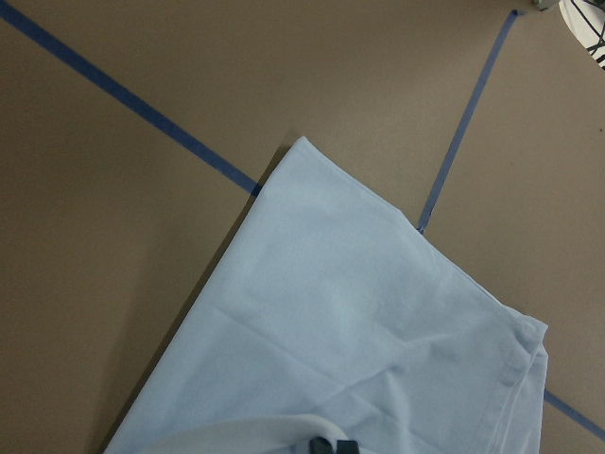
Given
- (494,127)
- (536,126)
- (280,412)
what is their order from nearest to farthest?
(280,412), (494,127), (536,126)

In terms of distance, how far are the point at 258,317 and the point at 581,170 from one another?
1.398ft

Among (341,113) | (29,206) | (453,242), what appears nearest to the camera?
(29,206)

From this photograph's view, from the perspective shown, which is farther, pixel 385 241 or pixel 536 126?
pixel 536 126

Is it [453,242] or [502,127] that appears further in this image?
[502,127]

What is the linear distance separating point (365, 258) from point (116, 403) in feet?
0.681

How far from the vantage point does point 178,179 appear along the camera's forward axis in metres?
0.302

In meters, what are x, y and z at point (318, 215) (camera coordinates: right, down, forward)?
(0.012, -0.011, 0.348)

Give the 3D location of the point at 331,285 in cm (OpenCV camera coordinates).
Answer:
(2.2, 4.4, 34.6)

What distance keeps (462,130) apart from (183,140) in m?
0.271

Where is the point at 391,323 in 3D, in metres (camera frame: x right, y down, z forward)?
(0.074, 0.079, 0.368)

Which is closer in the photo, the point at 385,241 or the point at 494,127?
the point at 385,241

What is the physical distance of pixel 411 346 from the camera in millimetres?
375

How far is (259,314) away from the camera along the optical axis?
31.7cm

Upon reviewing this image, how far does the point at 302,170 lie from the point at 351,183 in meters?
0.045

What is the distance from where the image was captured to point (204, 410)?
0.293 m

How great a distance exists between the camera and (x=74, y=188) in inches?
10.76

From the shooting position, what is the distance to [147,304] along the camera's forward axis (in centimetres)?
28.5

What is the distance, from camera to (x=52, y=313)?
0.856 ft

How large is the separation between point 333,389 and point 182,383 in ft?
0.376

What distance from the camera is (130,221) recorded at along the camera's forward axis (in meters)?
0.286

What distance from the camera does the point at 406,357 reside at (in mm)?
371

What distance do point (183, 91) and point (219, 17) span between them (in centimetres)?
6.7
